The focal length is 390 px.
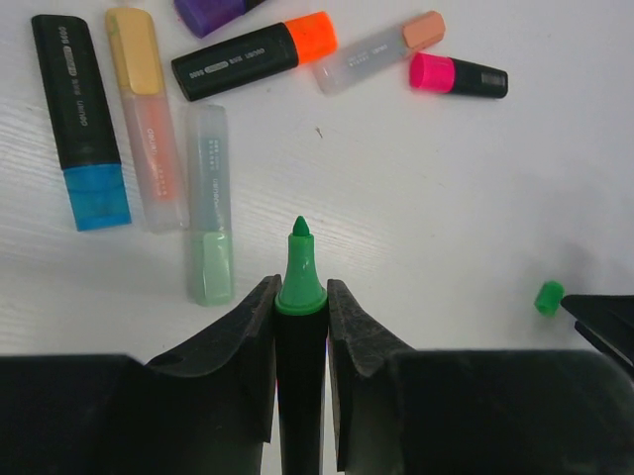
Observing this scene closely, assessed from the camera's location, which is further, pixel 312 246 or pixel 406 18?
pixel 406 18

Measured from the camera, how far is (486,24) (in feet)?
1.095

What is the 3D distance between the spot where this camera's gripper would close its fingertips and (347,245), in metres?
0.136

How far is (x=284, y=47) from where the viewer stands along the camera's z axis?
23.3 cm

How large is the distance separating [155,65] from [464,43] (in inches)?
9.92

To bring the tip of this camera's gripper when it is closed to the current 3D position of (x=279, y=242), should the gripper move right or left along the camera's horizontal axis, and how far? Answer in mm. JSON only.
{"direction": "left", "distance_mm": 21}

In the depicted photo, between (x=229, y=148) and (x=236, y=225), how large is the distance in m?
0.047

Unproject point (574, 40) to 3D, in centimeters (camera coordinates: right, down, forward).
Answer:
(26.2, -20.9, 39.5)

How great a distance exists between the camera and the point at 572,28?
1.288 feet

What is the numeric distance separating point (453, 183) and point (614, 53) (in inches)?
11.52

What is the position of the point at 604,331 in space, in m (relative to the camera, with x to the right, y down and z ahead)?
(0.245, 0.076, 0.330)

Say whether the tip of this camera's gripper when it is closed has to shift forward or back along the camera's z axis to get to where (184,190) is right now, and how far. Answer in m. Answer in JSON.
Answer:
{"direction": "forward", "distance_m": 0.069}

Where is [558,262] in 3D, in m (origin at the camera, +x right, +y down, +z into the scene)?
(0.253, 0.021, 0.408)

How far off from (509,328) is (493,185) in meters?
0.141

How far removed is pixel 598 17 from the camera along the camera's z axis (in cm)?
41.3

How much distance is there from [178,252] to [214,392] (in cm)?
17.8

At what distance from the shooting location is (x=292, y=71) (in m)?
0.253

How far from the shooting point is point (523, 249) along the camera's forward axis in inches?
14.91

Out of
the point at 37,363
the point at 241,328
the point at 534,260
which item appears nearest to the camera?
the point at 37,363

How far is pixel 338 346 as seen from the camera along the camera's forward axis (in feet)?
0.286

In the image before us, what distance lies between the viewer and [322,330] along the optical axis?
127mm

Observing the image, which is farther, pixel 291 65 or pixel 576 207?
pixel 576 207

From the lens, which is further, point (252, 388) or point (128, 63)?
point (128, 63)

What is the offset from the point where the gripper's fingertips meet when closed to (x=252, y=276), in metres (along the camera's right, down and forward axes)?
(-0.038, 0.005, 0.100)

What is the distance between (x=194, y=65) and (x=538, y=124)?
32.8 centimetres

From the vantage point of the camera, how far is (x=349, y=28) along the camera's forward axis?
269 mm

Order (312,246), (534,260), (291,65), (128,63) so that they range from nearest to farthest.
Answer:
(312,246), (128,63), (291,65), (534,260)
